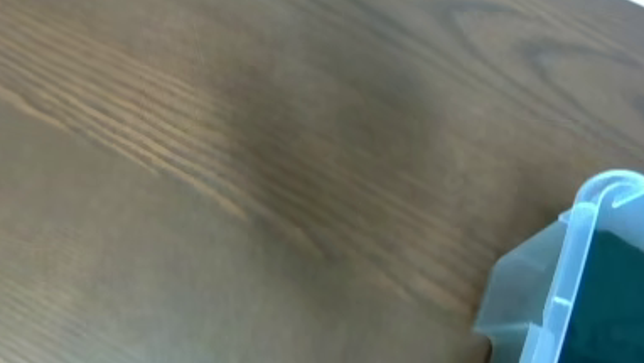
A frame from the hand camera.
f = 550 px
From this vantage point, how far off is the surface at column 509, row 4, in cm? Answer in a sentence. Seen from the camera, the surface at column 509, row 4 lies at a depth of 52.7 cm.
distance the surface at column 187, row 279 and the surface at column 209, row 203
(Unit: cm) Answer in a sentence. distance from the surface at column 187, row 279 to the surface at column 209, row 203 is roughly 6.0 cm
Work out how far the surface at column 179, row 208 is from the camera's viewpoint. (Unit: cm) Answer in a sentence. The distance between the lens and the surface at column 179, row 208 is 40.3 cm.
